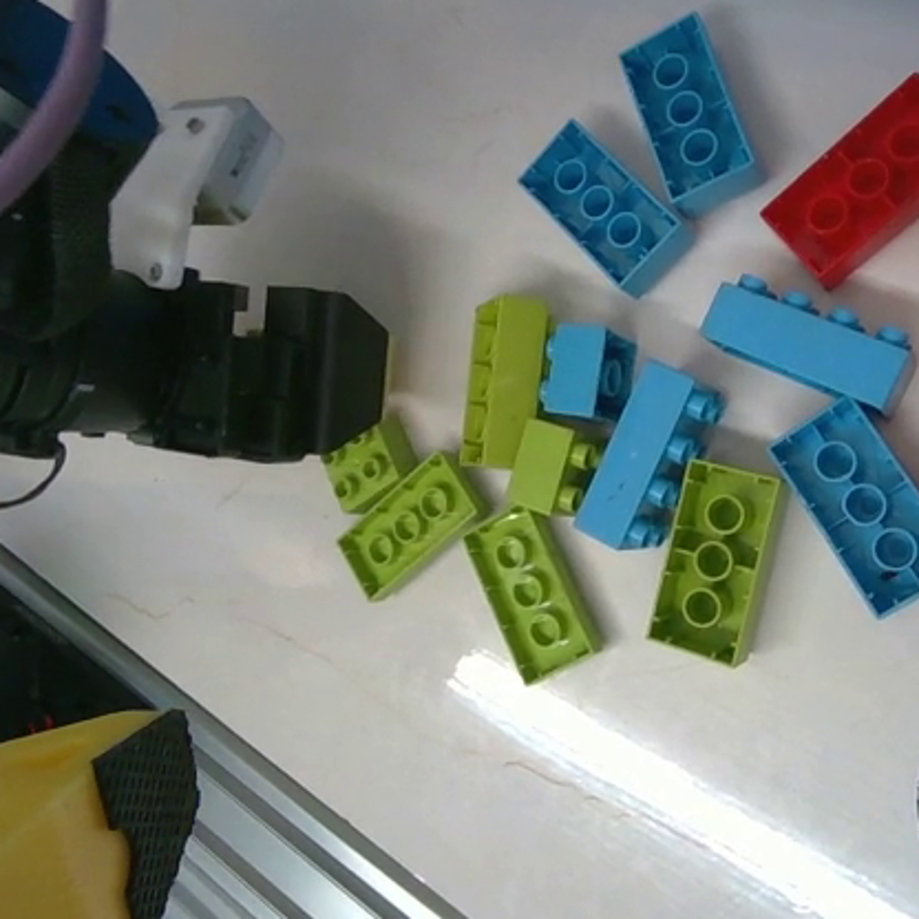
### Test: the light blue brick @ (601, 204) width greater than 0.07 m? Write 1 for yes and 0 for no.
0

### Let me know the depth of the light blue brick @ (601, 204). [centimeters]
The camera is 32.6 cm from the light blue brick @ (601, 204).

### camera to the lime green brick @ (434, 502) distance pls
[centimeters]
The lime green brick @ (434, 502) sits about 35.3 cm away.

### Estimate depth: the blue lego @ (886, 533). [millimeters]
Somewhere near 267 mm.

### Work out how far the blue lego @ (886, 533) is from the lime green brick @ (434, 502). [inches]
About 6.8 in, straight-line.

